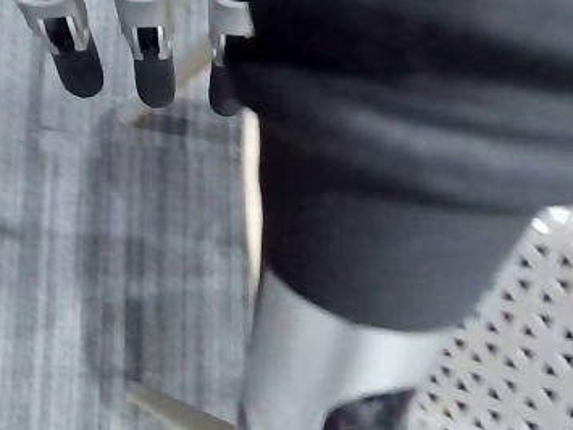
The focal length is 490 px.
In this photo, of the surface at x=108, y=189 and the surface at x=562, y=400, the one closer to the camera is the surface at x=562, y=400.
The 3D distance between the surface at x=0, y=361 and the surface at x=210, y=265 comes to 10.8 inches.
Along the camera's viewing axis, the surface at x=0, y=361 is 20.4 inches out.
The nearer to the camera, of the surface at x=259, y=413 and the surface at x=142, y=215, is the surface at x=259, y=413.
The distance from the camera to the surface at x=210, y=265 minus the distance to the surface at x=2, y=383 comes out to 5.8 inches.
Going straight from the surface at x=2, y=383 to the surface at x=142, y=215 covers 9.7 inches.
